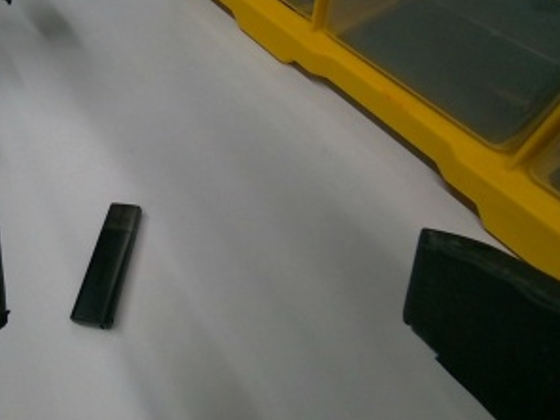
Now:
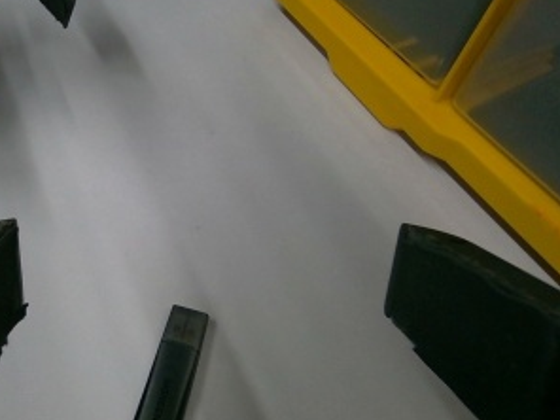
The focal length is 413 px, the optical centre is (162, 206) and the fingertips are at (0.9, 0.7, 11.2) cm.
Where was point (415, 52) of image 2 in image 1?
out of view
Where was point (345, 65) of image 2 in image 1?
[247, 19]
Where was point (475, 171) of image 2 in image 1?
[347, 78]
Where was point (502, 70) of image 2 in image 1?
[358, 4]
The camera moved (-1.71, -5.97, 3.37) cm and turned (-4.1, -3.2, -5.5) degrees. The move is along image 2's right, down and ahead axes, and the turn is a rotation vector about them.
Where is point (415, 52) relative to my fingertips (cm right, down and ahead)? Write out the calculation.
Same point in image 1: out of view, so can't triangulate
Estimated depth ≈ 19.8 cm
Right of the camera ≈ 12.3 cm
Down from the camera ≈ -7.5 cm
From the fingertips = (right, down, depth) - fingertips = (12.3, -7.5, 19.8) - (0.9, 0.7, 11.2) = (11.4, -8.2, 8.6) cm
Between the fingers? no
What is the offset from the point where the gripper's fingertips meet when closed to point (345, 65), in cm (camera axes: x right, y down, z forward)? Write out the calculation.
Same point in image 1: (247, 19)
Lens distortion: small
Without the rotation = (247, 19) rotated by (4.1, 3.2, 5.5) degrees = (295, -10)
Parallax in y = -10 - 65 = -75 px
Pixels from centre = -10 - 206 = -216 px
Depth = (focal length * move down - pixels from centre * move ahead) / parallax = (413 * (-5.97) - (-216) * 3.37) / (-75) = (-2465.61 - (-727.92)) / (-75) = -1737.69 / (-75) = 23.2 cm
Right of the camera = (x - centre x) * depth / focal length = (345 - 162) * 23.2 / 413 = 10.3 cm
Down from the camera = (y - centre y) * depth / focal length = (65 - 206) * 23.2 / 413 = -7.9 cm
From the fingertips = (right, down, depth) - fingertips = (10.3, -7.9, 23.2) - (0.9, 0.7, 11.2) = (9.4, -8.6, 12.0) cm
Between the fingers? no
